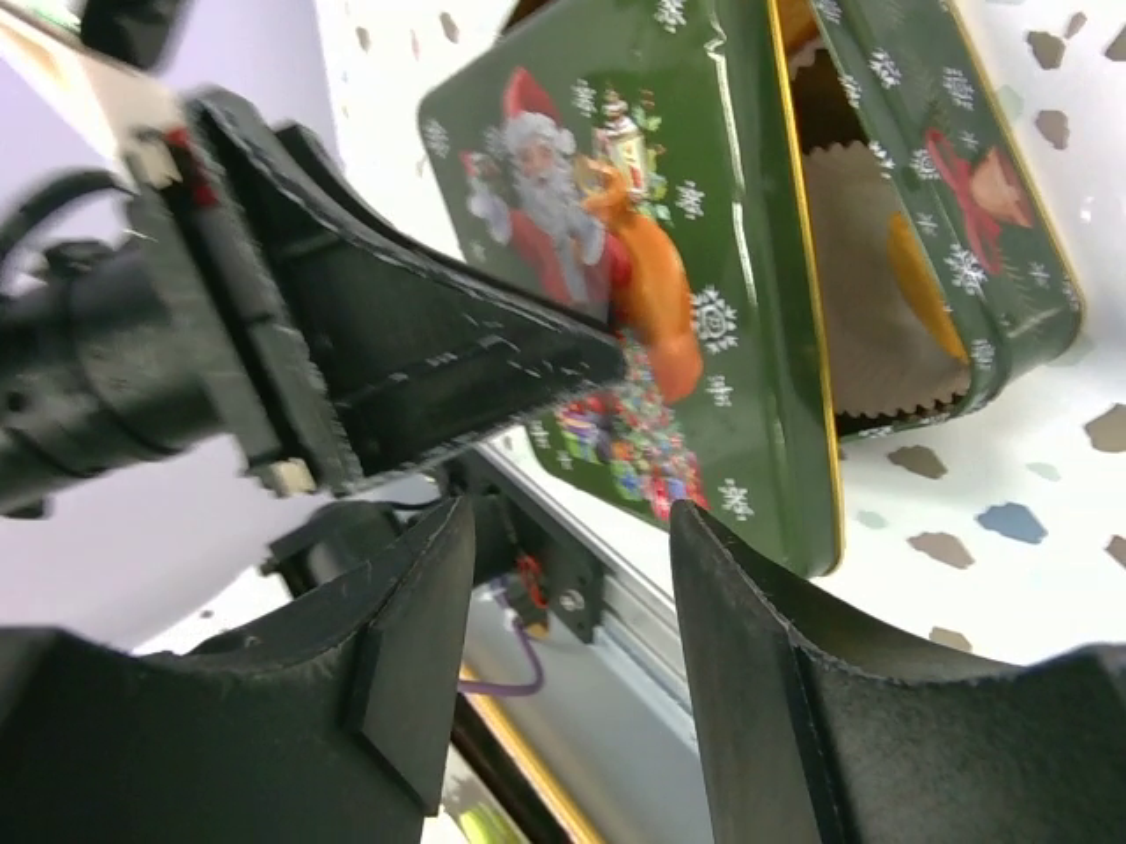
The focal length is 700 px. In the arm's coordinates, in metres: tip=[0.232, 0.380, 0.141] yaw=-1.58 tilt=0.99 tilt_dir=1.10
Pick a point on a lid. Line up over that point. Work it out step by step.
Lid: at (694, 71)
Where the gripper would land: (756, 436)
Gap right in the picture ≈ -0.028 m
Gap up in the picture ≈ 0.085 m
Picture right, in the arm's axes = (cos(yaw), sin(yaw)) = (cos(-1.58), sin(-1.58)) = (-0.009, -1.000)
Picture up, in the arm's axes = (-sin(yaw), cos(yaw)) = (1.000, -0.009)
Move = gap right × picture right + gap up × picture up = -0.028 × (-0.009, -1.000) + 0.085 × (1.000, -0.009) = (0.085, 0.027) m
Goal = tip + move = (0.232, 0.380) + (0.085, 0.027) = (0.317, 0.407) m
Length of the move = √(0.085² + 0.027²) = 0.089 m
Already lined up (within 0.02 m)? 0.089 ≥ 0.02, so no
